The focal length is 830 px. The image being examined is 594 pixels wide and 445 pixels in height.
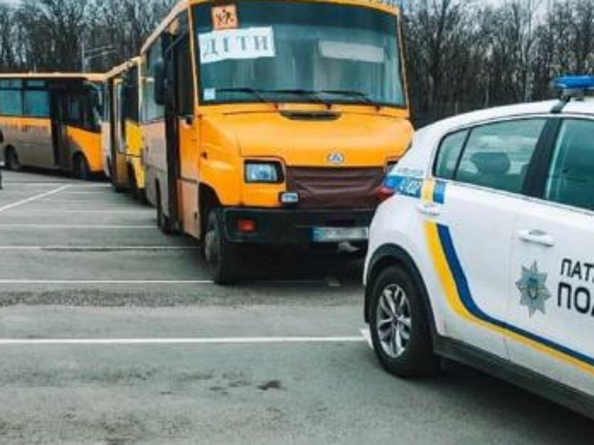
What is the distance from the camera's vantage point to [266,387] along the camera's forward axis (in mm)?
5377

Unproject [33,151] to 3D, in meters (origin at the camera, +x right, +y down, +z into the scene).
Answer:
(-8.71, -2.35, 27.95)

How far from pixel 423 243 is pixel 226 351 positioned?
1.90 m

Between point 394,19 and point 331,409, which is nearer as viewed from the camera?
point 331,409

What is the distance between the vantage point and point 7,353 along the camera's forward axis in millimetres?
6177

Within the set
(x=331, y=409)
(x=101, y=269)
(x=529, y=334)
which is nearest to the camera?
(x=529, y=334)

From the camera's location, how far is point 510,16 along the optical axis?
7672 cm

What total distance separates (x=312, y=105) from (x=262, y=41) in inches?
34.9

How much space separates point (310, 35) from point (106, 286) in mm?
3470

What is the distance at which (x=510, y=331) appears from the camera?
14.2ft

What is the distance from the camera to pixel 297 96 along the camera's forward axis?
8.78 m

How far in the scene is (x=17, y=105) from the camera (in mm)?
28266

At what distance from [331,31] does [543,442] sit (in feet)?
19.1

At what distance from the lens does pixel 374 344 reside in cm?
581

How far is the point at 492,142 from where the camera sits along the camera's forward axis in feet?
15.9

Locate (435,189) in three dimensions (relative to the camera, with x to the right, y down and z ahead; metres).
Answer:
(0.87, -0.21, 5.19)

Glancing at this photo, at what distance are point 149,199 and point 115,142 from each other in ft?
25.4

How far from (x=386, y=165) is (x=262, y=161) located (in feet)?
4.24

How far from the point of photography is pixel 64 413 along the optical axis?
16.0 ft

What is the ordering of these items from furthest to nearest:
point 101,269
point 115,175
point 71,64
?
point 71,64
point 115,175
point 101,269

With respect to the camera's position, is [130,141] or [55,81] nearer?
[130,141]

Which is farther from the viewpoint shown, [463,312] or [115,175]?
[115,175]

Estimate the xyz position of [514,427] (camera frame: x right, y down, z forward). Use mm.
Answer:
(1226, 1153, 4611)
